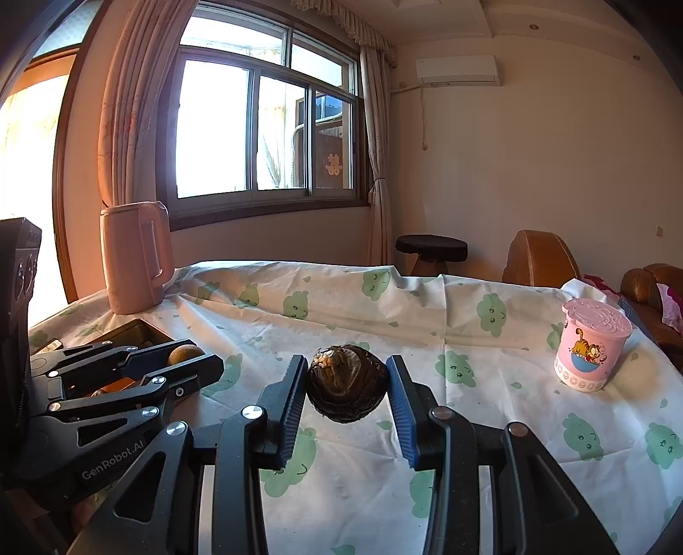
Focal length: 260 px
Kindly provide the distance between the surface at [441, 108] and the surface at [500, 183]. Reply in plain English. The estimated distance from the surface at [500, 183] to the surface at [441, 108] is 0.90m.
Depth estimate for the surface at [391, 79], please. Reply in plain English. The camera is separated from the surface at [391, 79] by 1.97m.
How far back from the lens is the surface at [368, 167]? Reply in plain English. The distance between the lens and the surface at [368, 167] is 2.19m.
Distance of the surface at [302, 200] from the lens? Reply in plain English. Seen from the camera, the surface at [302, 200] lies at a depth of 1.74m.
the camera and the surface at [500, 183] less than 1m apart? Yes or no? No
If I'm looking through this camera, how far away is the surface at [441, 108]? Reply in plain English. The depth of the surface at [441, 108] is 1.88m.
